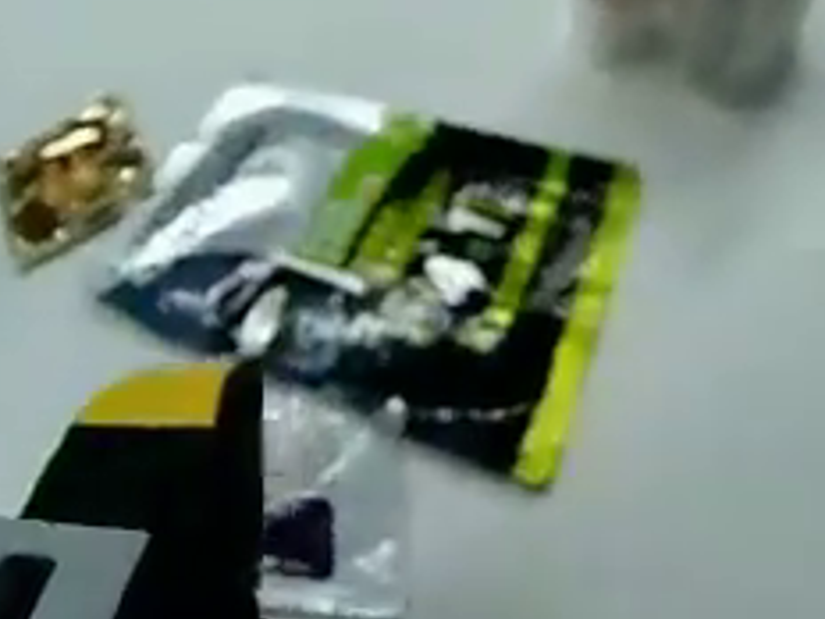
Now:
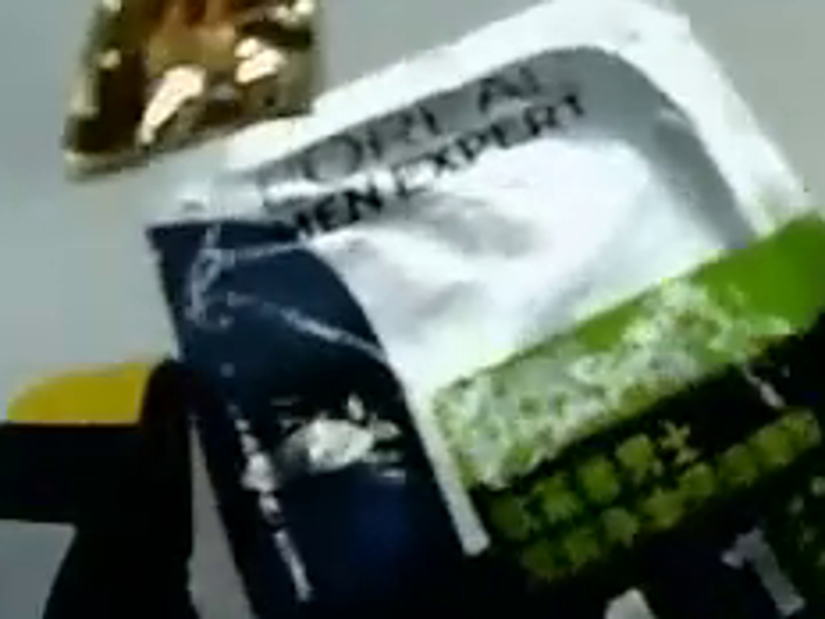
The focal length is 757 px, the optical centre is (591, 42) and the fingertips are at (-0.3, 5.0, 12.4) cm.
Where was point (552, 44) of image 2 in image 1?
[255, 109]
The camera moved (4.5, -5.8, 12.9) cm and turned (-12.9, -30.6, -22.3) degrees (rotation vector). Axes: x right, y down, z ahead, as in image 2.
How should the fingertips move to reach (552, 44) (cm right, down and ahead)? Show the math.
In image 1: (255, 109)
Lens distortion: too large to triangulate
Depth by eye ≈ 15.7 cm
Right of the camera = (x - centre x) · depth / focal length = (552 - 591) · 15.7 / 757 = -0.8 cm
Down from the camera = (y - centre y) · depth / focal length = (44 - 42) · 15.7 / 757 = 0.0 cm
From the fingertips = (right, down, depth) - fingertips = (-0.8, 0.0, 15.7) - (-0.3, 5.0, 12.4) = (-0.5, -5.0, 3.3) cm
Would the fingertips close on that exact spot? no
